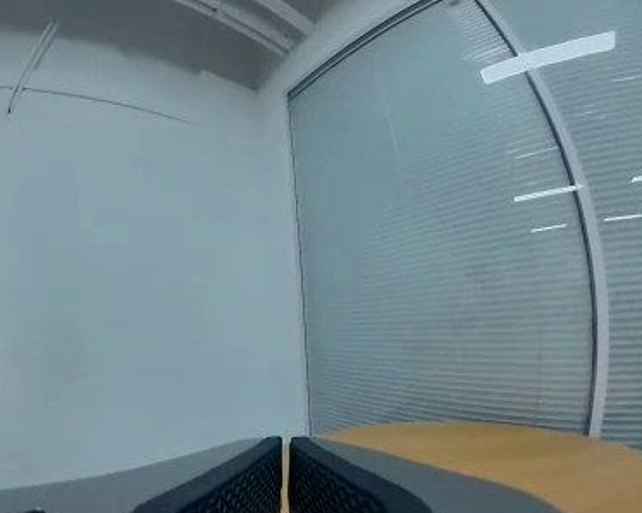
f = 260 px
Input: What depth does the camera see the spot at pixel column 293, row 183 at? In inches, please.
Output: 49.1
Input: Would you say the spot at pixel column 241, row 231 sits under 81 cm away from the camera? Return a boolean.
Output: false
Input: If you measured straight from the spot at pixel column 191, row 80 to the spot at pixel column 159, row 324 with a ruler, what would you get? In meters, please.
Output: 1.278
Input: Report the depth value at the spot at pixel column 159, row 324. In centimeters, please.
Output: 85.6
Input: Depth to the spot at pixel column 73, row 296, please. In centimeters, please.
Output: 66.2
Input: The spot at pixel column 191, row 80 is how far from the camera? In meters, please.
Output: 1.216
